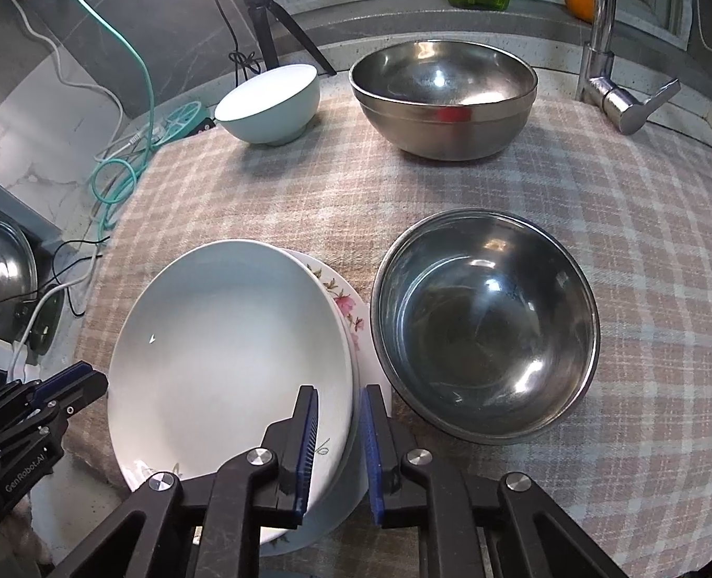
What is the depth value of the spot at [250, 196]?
The depth of the spot at [250, 196] is 27.7cm.

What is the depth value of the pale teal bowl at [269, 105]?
The depth of the pale teal bowl at [269, 105] is 24.4cm.

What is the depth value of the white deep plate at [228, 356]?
The depth of the white deep plate at [228, 356] is 18.6cm.

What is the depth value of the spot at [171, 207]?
The depth of the spot at [171, 207] is 31.4cm.

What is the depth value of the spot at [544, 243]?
The depth of the spot at [544, 243] is 14.2cm.

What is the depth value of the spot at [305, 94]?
The depth of the spot at [305, 94] is 25.0cm.

